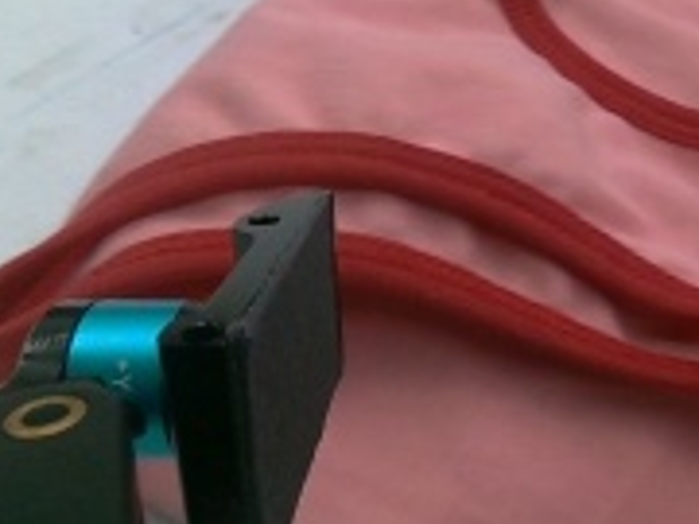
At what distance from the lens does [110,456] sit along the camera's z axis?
0.068 metres

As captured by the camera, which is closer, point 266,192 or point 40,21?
point 266,192

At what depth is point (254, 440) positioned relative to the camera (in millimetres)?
77

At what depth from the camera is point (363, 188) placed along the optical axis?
0.478 ft

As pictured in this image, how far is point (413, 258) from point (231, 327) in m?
0.064

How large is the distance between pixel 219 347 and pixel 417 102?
10.1 cm

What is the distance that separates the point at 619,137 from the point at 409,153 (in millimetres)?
51

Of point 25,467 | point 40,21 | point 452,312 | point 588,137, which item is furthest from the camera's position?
point 40,21

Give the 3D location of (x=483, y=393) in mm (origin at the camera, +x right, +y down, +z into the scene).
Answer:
(23, 23, 144)

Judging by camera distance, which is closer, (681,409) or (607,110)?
(681,409)

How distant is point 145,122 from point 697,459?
0.116 metres

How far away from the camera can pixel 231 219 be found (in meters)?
0.134

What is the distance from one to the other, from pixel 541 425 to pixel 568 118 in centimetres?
6.6

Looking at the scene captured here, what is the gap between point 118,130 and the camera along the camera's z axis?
0.593 ft

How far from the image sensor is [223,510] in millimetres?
79

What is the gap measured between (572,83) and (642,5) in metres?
0.040

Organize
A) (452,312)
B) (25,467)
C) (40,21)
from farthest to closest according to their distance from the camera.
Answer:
(40,21)
(452,312)
(25,467)

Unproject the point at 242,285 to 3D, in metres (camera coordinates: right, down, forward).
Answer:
(-0.010, 0.002, 0.083)

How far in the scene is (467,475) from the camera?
5.37 inches

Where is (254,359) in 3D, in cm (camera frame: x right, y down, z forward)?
(-0.8, 0.9, 7.7)

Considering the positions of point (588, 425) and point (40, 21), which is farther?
point (40, 21)

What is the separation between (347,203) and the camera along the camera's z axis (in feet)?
0.474

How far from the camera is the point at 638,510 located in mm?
132
